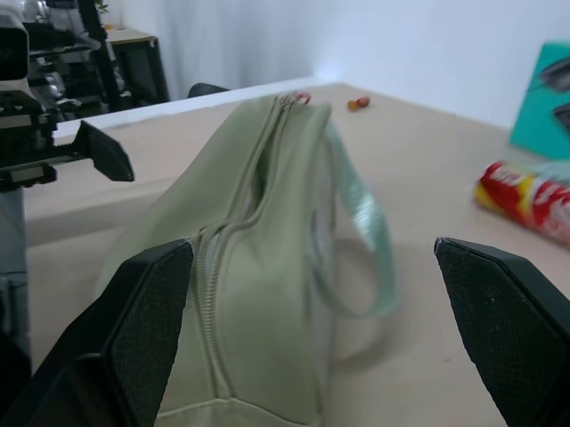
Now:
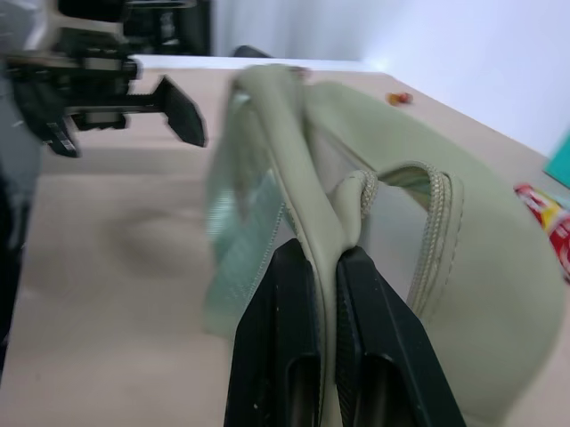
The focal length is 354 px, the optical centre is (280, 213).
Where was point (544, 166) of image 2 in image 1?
[510, 138]
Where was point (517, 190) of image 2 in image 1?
[488, 171]
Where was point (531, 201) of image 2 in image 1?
[503, 177]
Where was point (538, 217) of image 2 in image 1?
[513, 191]
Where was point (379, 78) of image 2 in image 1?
[335, 87]
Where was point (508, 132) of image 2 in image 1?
[468, 112]
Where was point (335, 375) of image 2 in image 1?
on the gripper
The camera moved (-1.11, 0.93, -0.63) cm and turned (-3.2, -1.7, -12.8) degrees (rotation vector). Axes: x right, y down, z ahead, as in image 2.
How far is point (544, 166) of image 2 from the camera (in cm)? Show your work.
In image 1: (510, 138)
Lens distortion: small
With the camera's turn undone = (510, 138) rotated by (3.2, 1.7, 12.8) degrees = (541, 171)
Parallax in y = 171 - 166 = 5 px, too small to triangulate
Depth: about 58.2 cm
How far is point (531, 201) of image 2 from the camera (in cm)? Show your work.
In image 1: (503, 177)
Lens distortion: small
With the camera's turn undone = (503, 177) rotated by (3.2, 1.7, 12.8) degrees = (523, 209)
Parallax in x = 523 - 531 = -8 px, too small to triangulate
Depth: about 37.3 cm
